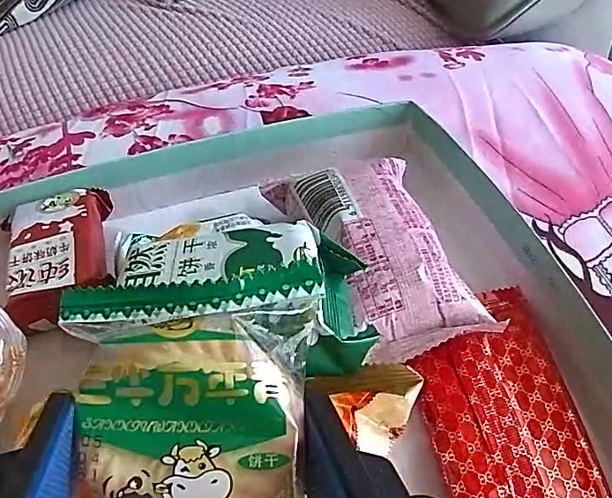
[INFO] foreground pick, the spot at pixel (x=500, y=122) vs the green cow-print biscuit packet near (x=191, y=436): The green cow-print biscuit packet near (x=191, y=436)
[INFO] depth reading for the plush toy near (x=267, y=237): No plush toy in this image
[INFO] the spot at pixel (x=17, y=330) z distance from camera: 178 mm
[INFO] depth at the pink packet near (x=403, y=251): 181 mm
